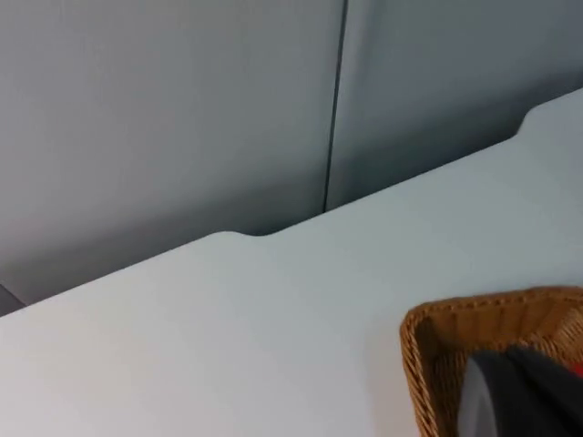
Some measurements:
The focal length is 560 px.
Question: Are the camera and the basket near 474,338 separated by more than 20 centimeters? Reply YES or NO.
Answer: YES

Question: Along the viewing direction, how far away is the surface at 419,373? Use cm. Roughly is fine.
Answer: 48 centimeters

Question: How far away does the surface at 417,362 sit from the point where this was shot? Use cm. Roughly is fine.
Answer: 49 centimeters

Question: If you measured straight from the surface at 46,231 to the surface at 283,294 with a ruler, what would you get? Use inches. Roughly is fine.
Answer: 10 inches

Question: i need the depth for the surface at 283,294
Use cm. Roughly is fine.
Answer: 60 centimeters

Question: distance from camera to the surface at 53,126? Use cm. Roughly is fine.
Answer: 49 centimeters

